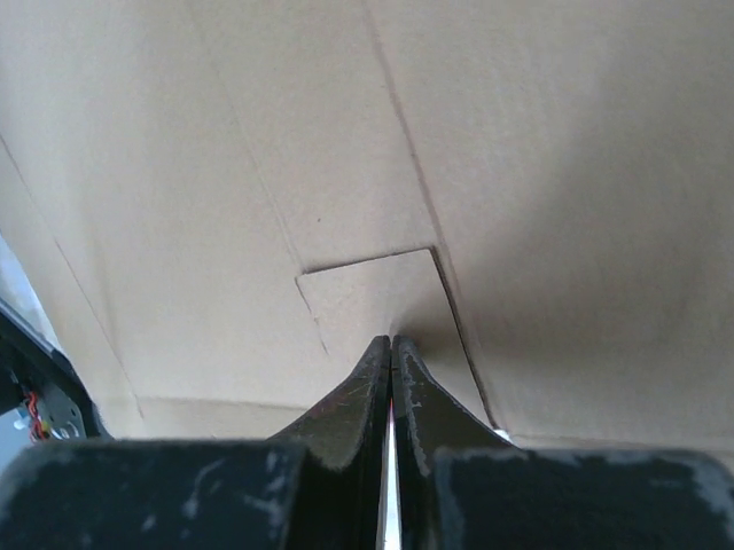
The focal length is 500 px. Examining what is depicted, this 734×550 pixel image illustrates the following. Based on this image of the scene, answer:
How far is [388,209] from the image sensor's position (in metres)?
0.136

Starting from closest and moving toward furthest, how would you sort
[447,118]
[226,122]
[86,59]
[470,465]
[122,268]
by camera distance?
[470,465] → [447,118] → [226,122] → [86,59] → [122,268]

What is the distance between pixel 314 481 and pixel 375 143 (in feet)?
0.344

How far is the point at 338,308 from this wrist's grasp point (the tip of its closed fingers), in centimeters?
2.5

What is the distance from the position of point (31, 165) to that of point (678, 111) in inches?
11.36

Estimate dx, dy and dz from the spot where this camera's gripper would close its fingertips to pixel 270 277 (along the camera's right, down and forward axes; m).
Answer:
(-0.042, -0.020, 0.031)

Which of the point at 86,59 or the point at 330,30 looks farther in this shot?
the point at 86,59

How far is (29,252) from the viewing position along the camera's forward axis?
31.3cm

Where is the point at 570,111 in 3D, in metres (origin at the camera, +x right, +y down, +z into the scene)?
(0.042, -0.034, 0.098)

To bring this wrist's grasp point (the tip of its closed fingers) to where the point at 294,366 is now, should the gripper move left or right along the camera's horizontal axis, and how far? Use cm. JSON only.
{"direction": "left", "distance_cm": 3.5}

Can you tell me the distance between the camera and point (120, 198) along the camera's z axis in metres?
0.226

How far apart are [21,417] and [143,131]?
41.6 centimetres

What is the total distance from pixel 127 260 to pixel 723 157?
0.237m

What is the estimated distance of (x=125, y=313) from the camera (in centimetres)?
26.6

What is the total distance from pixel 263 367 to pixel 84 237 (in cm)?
12.9

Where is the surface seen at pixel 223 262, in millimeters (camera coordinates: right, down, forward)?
(-55, -5, 194)

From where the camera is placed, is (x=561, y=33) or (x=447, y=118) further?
(x=447, y=118)

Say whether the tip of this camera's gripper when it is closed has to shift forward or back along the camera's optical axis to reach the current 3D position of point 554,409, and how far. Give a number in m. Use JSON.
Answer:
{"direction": "back", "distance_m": 0.021}

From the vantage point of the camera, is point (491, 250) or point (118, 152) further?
point (118, 152)

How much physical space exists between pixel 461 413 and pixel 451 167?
6.0 centimetres

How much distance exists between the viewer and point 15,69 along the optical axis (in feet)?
0.771

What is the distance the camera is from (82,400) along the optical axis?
14.00 inches

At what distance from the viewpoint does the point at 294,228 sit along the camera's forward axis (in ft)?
0.532

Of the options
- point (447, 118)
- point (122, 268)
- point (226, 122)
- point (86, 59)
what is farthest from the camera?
point (122, 268)

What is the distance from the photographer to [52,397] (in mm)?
375

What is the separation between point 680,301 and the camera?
0.323ft

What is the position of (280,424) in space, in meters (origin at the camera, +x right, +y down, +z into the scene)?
(-0.036, 0.064, 0.214)
